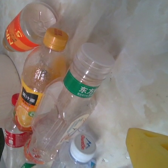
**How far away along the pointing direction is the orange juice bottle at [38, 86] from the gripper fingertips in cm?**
11.7

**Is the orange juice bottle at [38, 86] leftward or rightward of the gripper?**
left

